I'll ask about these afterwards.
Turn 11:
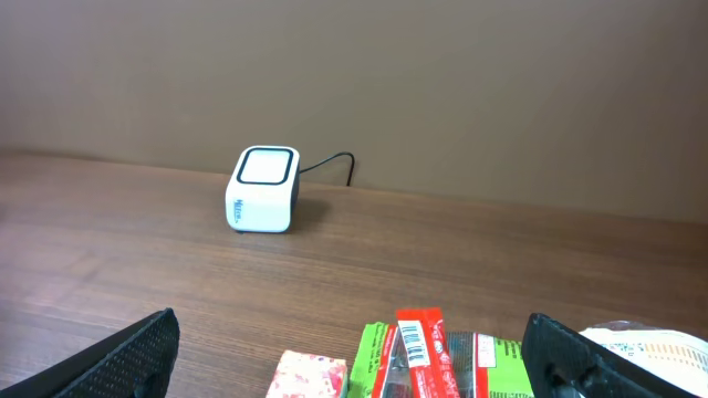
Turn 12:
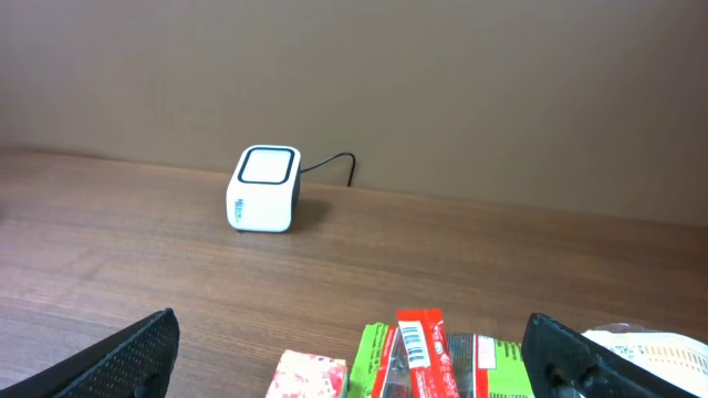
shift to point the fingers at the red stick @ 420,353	right by 0.047 m and down by 0.126 m
